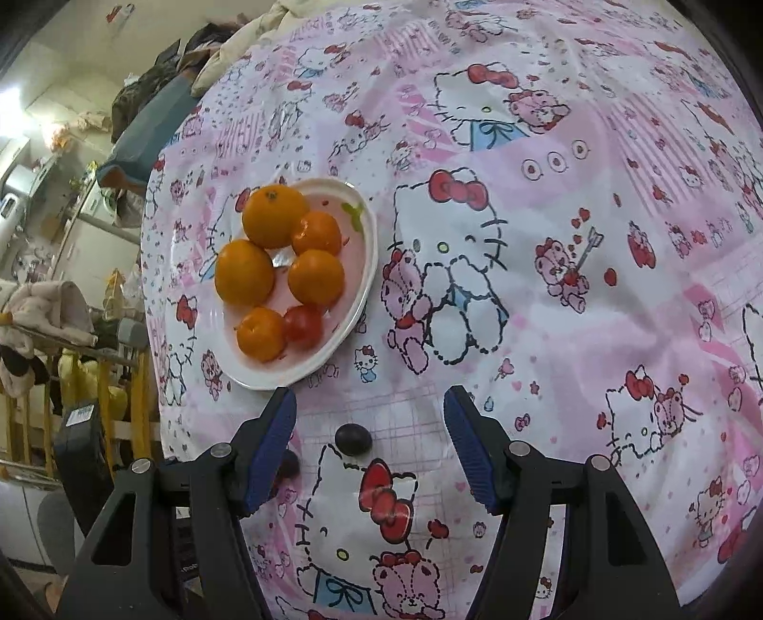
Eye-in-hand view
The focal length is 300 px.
- the red tomato aperture needed (cm): 2.9
- 3D dist the dark round fruit seen at (353, 440) to the plate seen at (335, 197) (cm): 19.6
